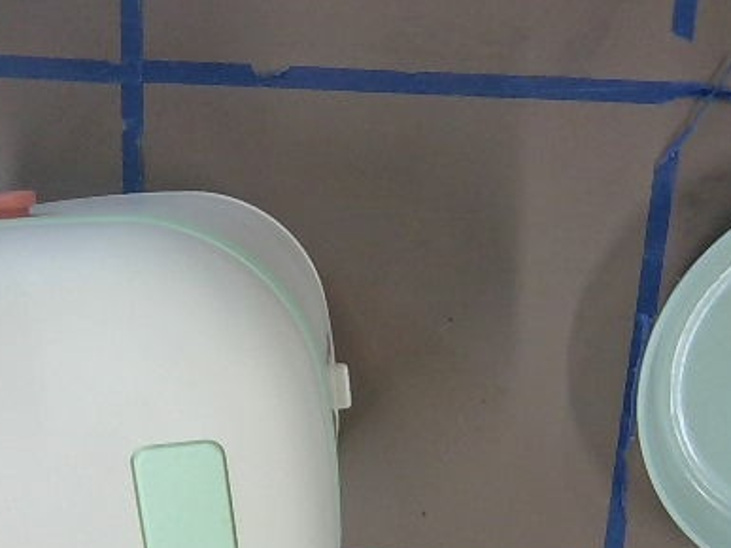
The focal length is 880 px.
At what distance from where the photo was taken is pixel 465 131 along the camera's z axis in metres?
0.407

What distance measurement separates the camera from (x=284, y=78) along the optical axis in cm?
40.3

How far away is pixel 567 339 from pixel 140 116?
0.226 meters

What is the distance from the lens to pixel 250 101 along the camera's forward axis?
40.4cm

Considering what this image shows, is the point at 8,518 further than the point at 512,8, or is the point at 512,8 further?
the point at 512,8

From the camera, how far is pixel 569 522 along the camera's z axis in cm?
44.1

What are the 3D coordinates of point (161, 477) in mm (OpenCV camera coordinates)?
(-56, 56, 238)

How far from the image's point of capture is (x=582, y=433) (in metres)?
0.433

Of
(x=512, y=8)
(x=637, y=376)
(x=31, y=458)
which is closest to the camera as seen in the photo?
(x=31, y=458)

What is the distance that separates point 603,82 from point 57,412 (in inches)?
11.12

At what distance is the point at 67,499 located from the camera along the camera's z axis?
0.238 m

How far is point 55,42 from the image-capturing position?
40.0 centimetres

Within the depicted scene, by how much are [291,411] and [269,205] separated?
0.597 feet

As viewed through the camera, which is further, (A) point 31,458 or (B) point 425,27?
(B) point 425,27

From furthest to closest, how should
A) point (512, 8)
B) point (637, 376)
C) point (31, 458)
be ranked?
1. point (637, 376)
2. point (512, 8)
3. point (31, 458)

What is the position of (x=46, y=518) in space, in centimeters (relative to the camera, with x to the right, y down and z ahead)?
(-8.9, 6.8, 23.9)

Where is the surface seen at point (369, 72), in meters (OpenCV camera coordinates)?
(0.002, -0.090, 0.402)

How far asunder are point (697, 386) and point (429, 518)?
14.5 centimetres

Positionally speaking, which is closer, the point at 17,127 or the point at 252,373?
the point at 252,373

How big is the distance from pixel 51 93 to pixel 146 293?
20.6cm

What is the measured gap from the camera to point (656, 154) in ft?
1.342

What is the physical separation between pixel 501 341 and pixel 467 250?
0.047 m

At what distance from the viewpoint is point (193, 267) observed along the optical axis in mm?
244
